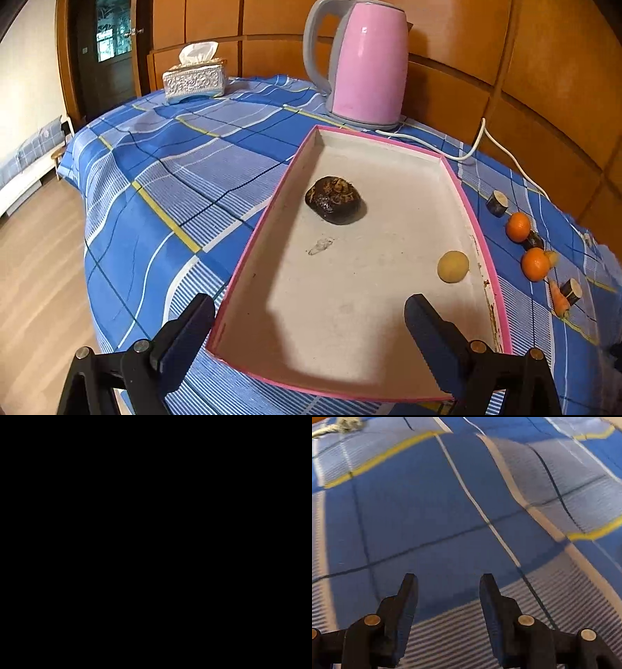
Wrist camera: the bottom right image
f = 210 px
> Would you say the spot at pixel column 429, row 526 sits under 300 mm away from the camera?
yes
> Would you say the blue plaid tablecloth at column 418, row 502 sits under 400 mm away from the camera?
yes
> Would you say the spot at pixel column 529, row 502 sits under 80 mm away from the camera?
no
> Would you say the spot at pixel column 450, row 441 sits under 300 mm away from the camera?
yes
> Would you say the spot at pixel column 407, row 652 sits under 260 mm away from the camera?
yes
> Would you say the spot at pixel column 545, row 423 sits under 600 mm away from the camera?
yes
